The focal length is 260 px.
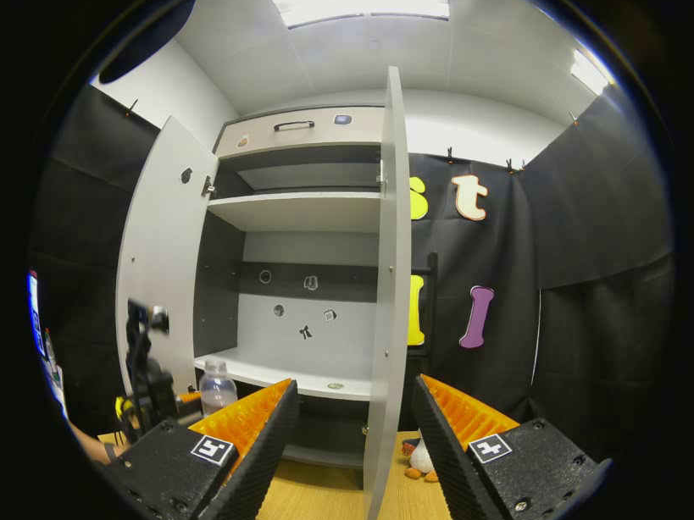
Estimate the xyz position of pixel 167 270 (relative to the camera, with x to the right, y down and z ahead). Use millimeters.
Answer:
(-407, 10, 470)

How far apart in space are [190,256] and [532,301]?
142.8 centimetres

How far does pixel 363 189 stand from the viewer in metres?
0.83

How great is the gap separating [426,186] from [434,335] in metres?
0.81

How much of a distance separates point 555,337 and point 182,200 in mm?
1524

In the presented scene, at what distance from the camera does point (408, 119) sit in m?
1.28

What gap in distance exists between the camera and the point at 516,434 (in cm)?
5.6

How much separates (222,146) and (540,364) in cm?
166.8

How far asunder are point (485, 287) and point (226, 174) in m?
1.18

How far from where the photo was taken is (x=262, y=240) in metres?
0.85

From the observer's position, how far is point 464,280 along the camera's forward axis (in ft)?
3.57

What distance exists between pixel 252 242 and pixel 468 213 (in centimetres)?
100.9

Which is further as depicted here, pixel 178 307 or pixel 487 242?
pixel 487 242

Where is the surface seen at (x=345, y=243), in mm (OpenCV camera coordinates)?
(-5, -59, 806)

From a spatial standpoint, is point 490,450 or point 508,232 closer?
point 490,450

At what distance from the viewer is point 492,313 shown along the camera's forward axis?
104.0 centimetres

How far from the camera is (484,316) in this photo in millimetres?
1041

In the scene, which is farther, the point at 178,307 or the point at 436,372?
the point at 436,372

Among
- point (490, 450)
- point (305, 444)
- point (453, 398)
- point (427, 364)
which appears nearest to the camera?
point (490, 450)

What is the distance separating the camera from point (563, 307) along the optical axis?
81.8cm

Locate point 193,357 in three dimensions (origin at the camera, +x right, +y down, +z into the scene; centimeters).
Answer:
(-40.0, 26.9, 52.1)

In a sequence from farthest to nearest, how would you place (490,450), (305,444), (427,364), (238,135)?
(427,364) > (238,135) > (305,444) > (490,450)

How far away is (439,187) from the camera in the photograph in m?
1.21
